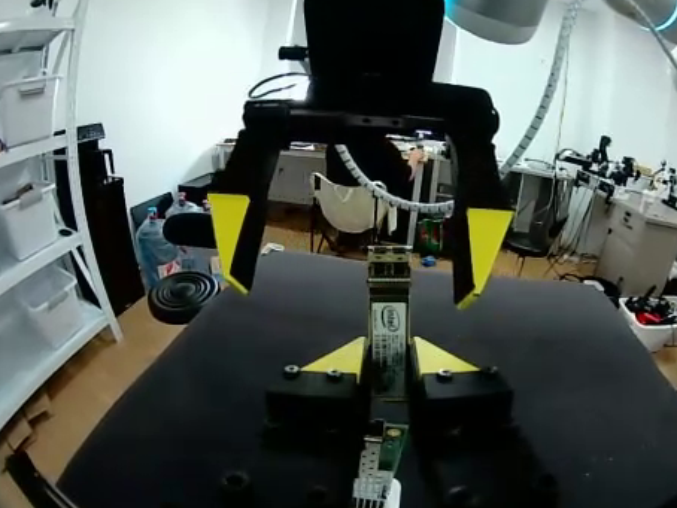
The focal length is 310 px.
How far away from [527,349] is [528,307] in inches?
4.35

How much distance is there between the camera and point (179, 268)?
1784mm

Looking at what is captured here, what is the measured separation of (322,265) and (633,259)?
69.47 inches

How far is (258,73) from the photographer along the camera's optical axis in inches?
110.13

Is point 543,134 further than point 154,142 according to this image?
Yes

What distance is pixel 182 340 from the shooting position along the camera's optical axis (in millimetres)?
370

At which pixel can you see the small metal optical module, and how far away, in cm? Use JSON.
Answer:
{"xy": [388, 306], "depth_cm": 10.6}

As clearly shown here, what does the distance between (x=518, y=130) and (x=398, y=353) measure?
2923 millimetres

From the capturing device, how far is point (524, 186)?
230.0 cm

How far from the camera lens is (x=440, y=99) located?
0.139 metres

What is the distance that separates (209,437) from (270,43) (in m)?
3.447

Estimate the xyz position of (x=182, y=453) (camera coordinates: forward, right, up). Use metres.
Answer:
(0.225, -0.154, -0.189)

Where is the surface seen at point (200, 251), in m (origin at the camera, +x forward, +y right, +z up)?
(1.768, -0.836, 0.002)

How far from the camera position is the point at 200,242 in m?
1.263

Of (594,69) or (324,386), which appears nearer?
(324,386)

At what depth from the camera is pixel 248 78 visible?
105.12 inches

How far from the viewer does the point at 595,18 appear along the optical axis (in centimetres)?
156.3

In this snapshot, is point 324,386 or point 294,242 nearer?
point 324,386
